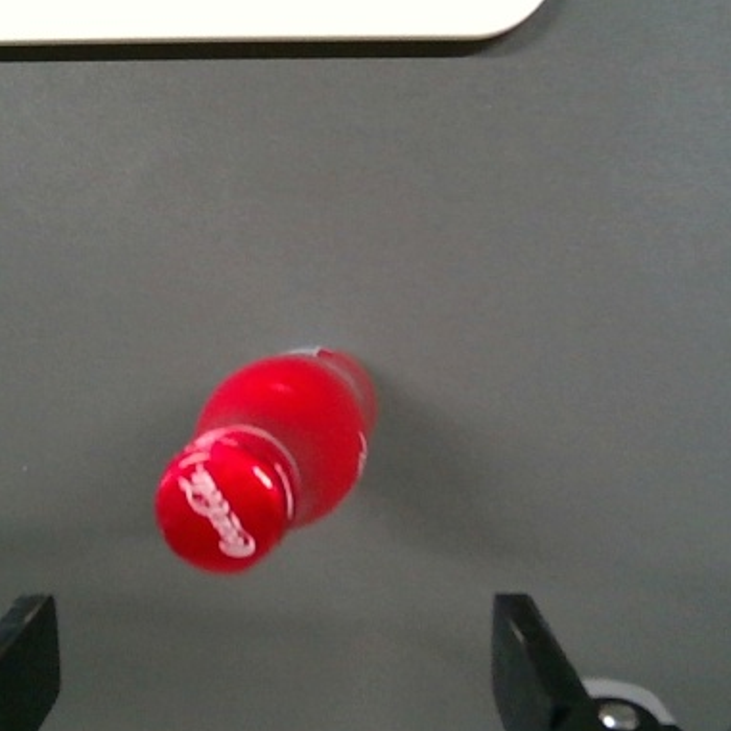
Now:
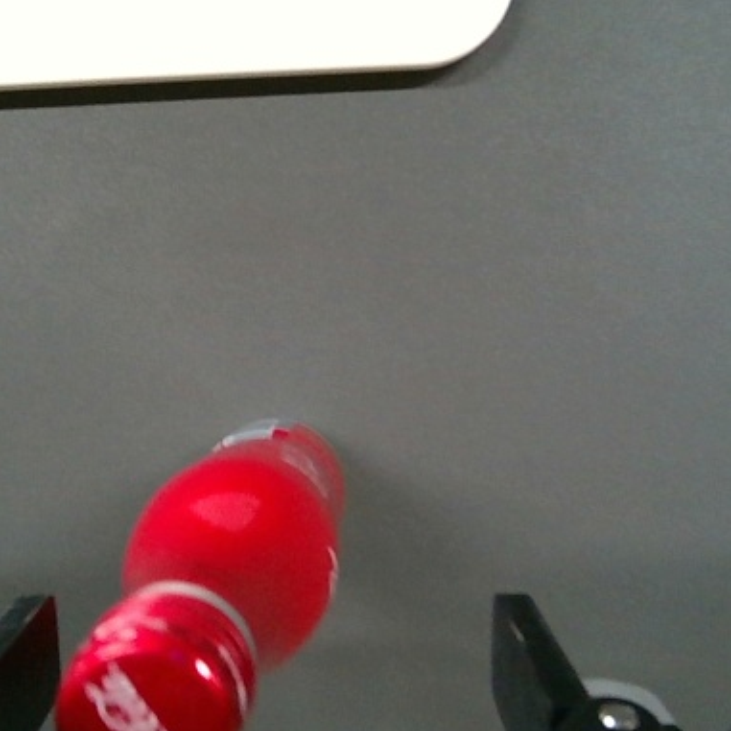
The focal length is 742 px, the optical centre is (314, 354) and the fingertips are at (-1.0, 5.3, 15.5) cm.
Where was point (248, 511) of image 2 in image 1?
[300, 389]
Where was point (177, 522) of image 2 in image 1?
[243, 394]
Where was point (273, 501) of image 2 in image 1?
[319, 389]
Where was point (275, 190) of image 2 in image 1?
[332, 143]
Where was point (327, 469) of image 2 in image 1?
[362, 384]
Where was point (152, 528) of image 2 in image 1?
[223, 399]
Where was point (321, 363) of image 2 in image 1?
[364, 299]
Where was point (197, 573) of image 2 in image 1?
[261, 423]
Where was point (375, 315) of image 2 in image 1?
[414, 259]
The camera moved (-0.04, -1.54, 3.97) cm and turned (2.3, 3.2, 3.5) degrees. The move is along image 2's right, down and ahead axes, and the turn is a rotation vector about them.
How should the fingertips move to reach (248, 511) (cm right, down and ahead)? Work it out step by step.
Same point in image 1: (300, 389)
Lens distortion: small
With the camera's turn undone = (300, 389) rotated by (-2.3, -3.2, -3.5) degrees = (261, 421)
Parallax in y = 421 − 511 = -90 px
Pixels from centre = 421 − 354 = 67 px
Depth = (focal length × move down − pixels from centre × move ahead) ÷ parallax = (742 × (-1.54) − 67 × 3.97) ÷ (-90) = (-1142.68 − 265.99) ÷ (-90) = -1408.67 ÷ (-90) = 15.7 cm
Right of the camera = (x − centre x) × depth ÷ focal length = (248 − 314) × 15.7 ÷ 742 = -1.4 cm
Down from the camera = (y − centre y) × depth ÷ focal length = (511 − 354) × 15.7 ÷ 742 = 3.3 cm
From the fingertips = (right, down, depth) − fingertips = (-1.4, 3.3, 15.7) − (-1.0, 5.3, 15.5) = (-0.4, -2.0, 0.2) cm
Between the fingers? no
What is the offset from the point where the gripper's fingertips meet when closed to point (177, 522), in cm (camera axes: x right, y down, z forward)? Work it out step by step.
Same point in image 1: (243, 394)
Lens distortion: small
With the camera's turn undone = (243, 394) rotated by (-2.3, -3.2, -3.5) degrees = (204, 430)
Parallax in y = 430 − 522 = -92 px
Pixels from centre = 430 − 354 = 76 px
Depth = (focal length × move down − pixels from centre × move ahead) ÷ parallax = (742 × (-1.54) − 76 × 3.97) ÷ (-92) = (-1142.68 − 301.72) ÷ (-92) = -1444.4 ÷ (-92) = 15.7 cm
Right of the camera = (x − centre x) × depth ÷ focal length = (177 − 314) × 15.7 ÷ 742 = -2.9 cm
Down from the camera = (y − centre y) × depth ÷ focal length = (522 − 354) × 15.7 ÷ 742 = 3.6 cm
From the fingertips = (right, down, depth) − fingertips = (-2.9, 3.6, 15.7) − (-1.0, 5.3, 15.5) = (-1.9, -1.7, 0.2) cm
Between the fingers? maybe
